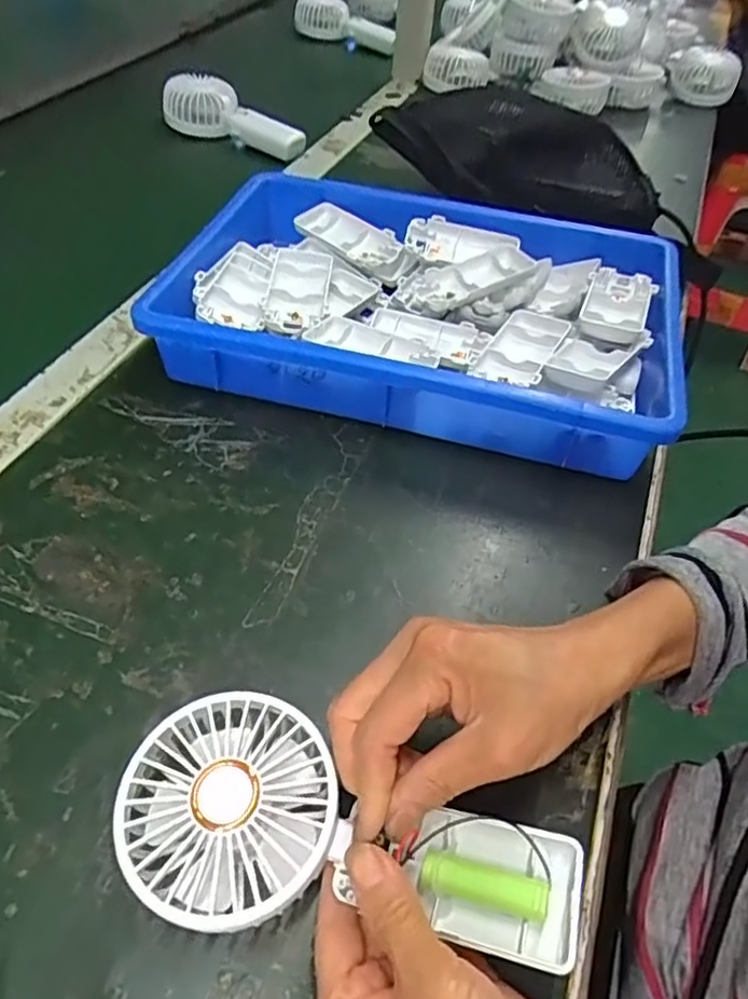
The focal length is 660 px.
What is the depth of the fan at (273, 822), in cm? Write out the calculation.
Edge pixels: (115, 798), (582, 854)
Actual size ≈ 18.6 cm
Size in pixels = √((582 − 115)² + (854 − 798)²) = 470 px
Distance = focal length × actual size / size in pixels = 660 × 18.6 / 470 = 26.1 cm
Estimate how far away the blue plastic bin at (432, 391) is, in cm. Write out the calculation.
Edge pixels: (134, 304), (688, 416)
Actual size ≈ 43.8 cm
Size in pixels = √((688 − 134)² + (416 − 304)²) = 565 px
Distance = focal length × actual size / size in pixels = 660 × 43.8 / 565 = 51.2 cm
